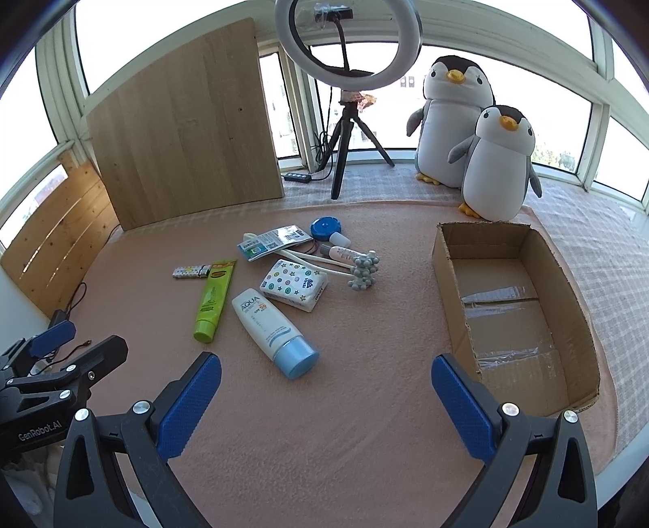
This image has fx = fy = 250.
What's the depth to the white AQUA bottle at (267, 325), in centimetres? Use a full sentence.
Measured from the camera, the white AQUA bottle at (267, 325) is 28.3 centimetres away.
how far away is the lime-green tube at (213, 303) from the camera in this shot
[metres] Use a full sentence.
From the viewpoint of this photo, the lime-green tube at (213, 303) is 0.333 metres away.
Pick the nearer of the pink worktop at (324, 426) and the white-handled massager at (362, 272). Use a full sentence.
Of the pink worktop at (324, 426) and the white-handled massager at (362, 272), the camera is closer to the pink worktop.
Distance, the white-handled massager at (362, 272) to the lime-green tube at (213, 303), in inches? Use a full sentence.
Going straight from the white-handled massager at (362, 272) to the lime-green tube at (213, 303) covers 8.4 inches.
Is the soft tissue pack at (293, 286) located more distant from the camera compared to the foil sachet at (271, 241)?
No.
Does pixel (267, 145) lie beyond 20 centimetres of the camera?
Yes.
